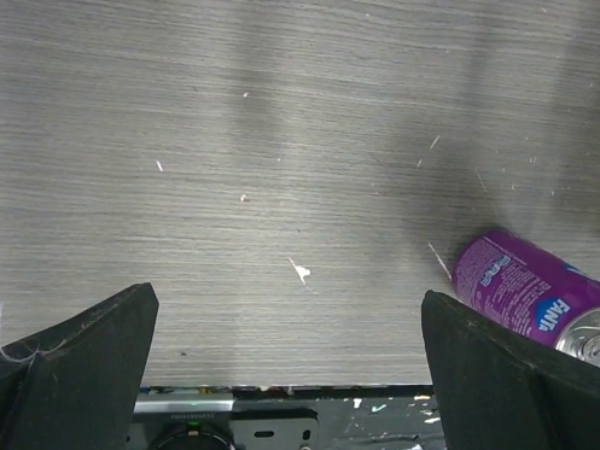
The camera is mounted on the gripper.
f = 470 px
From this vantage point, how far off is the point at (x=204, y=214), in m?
0.313 m

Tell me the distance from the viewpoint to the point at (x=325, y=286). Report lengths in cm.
34.7 cm

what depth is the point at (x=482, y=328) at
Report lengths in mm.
107 mm

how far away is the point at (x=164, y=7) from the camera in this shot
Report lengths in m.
0.270 m

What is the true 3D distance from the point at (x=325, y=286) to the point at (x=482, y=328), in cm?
24.2 cm

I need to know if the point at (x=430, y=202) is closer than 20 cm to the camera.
No

